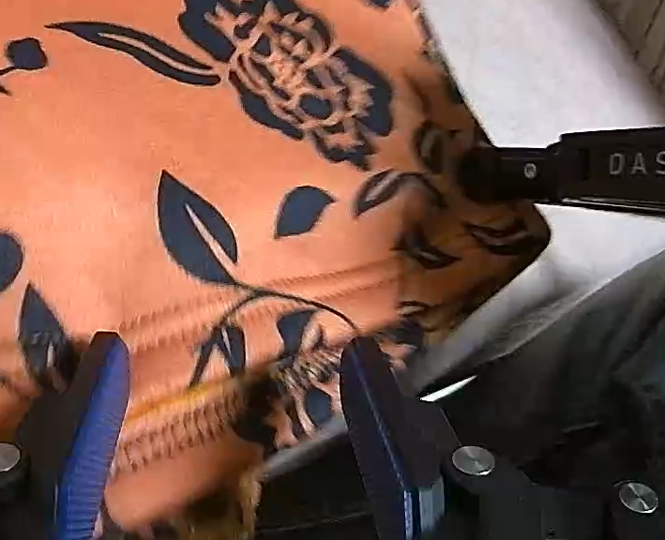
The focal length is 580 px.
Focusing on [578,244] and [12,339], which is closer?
[12,339]

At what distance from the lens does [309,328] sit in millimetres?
148

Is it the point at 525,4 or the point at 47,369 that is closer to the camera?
the point at 47,369

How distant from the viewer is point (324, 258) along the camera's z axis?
0.160 meters

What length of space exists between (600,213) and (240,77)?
0.863 feet

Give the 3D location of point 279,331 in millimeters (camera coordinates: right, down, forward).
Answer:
(-13, 15, 142)

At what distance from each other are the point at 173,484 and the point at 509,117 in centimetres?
28.9

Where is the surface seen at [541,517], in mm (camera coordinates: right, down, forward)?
(30, 34, 71)

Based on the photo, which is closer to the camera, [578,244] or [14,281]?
[14,281]

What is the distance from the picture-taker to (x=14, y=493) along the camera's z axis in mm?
68

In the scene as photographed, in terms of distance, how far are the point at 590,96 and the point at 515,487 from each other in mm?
398

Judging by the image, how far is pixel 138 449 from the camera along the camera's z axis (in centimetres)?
11.6

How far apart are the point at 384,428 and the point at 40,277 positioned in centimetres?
7.9

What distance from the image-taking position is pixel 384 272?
17.3cm

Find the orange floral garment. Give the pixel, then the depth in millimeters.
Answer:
(127, 90), 141 millimeters

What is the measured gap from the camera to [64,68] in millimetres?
132

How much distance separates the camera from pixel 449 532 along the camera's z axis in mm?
74

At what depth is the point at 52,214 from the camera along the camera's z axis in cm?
11.8
